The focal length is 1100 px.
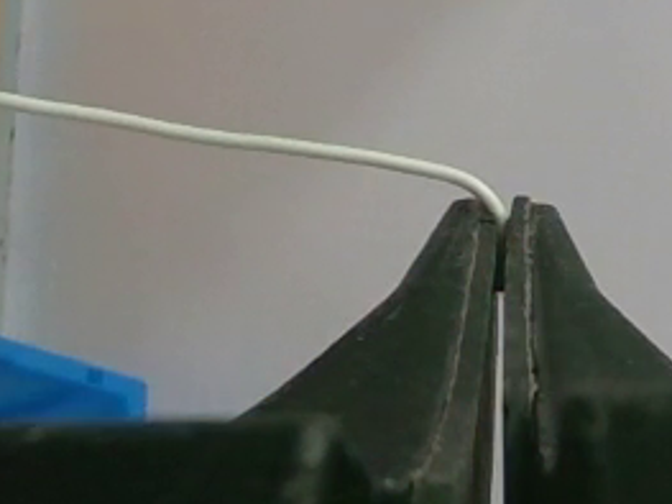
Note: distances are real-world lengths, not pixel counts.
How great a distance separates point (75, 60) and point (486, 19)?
0.938 feet

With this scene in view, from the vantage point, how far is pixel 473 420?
85 millimetres

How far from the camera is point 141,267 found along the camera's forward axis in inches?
25.38

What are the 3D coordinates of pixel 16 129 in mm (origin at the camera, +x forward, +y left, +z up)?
(726, 199, 80)

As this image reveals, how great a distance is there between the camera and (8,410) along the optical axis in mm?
589

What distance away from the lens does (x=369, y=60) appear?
60.1cm

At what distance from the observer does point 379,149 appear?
0.58 meters

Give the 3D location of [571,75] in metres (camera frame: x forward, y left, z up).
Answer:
(0.536, -0.118, 0.088)

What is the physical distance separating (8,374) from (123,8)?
0.27m

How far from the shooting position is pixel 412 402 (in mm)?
84

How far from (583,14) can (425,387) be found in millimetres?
487

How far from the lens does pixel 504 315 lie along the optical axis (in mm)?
108

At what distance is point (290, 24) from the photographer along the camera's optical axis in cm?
63.6

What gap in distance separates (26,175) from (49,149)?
0.02m

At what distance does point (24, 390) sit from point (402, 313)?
457 millimetres

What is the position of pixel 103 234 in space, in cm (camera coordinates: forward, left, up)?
(66.7, 13.2, 1.3)

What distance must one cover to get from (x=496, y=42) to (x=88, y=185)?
26.8 centimetres

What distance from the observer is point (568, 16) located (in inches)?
21.46
